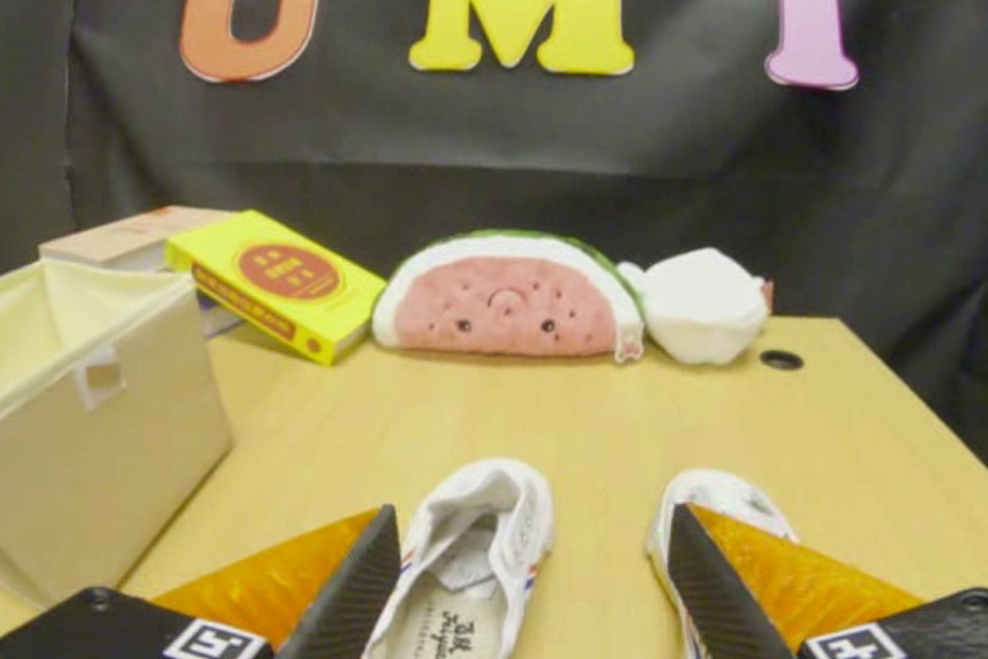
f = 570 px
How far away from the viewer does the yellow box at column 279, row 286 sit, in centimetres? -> approx. 60.5 centimetres
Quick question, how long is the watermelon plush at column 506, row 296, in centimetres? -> approx. 27.3 centimetres
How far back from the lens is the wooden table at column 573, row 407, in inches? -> approx. 20.5 inches
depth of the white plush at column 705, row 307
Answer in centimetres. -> approx. 59.4 centimetres
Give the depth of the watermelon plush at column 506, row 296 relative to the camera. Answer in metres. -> approx. 0.597 metres
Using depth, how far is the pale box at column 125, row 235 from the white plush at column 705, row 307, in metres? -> approx. 0.746 metres
